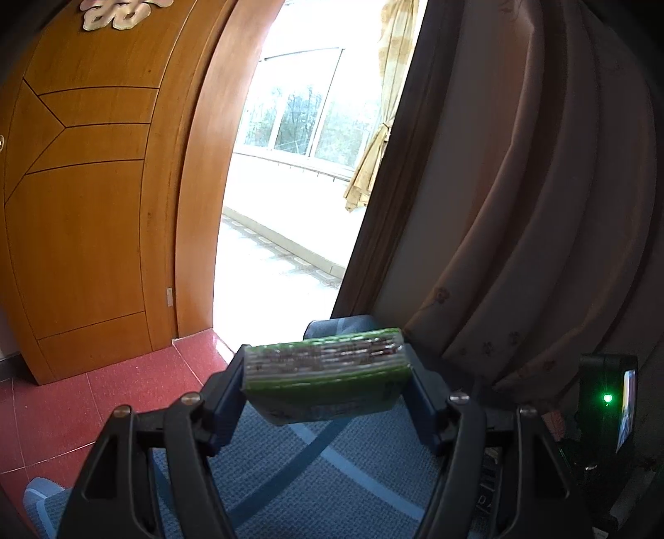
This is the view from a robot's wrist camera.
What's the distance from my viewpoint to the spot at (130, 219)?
The spot at (130, 219) is at a depth of 65.1 centimeters.

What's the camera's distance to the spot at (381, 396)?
The camera depth at the spot at (381, 396) is 9.8 centimeters.

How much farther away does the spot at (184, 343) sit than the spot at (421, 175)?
The range offset of the spot at (184, 343) beyond the spot at (421, 175) is 80.7 centimeters.

